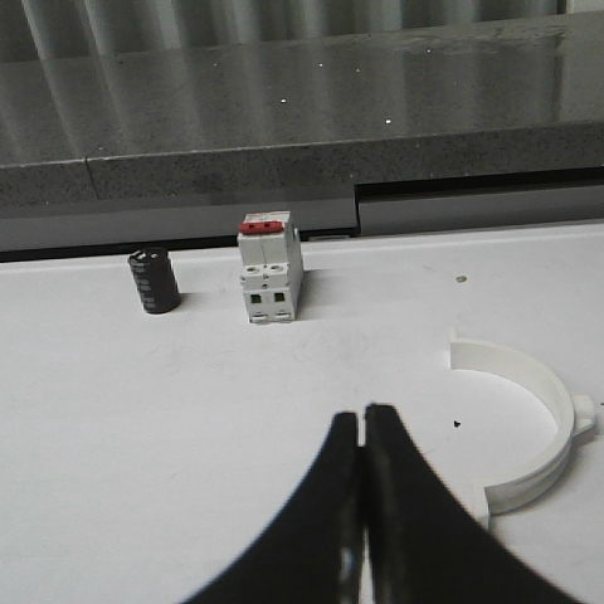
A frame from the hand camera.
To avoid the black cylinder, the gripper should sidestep right.
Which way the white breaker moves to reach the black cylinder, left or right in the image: left.
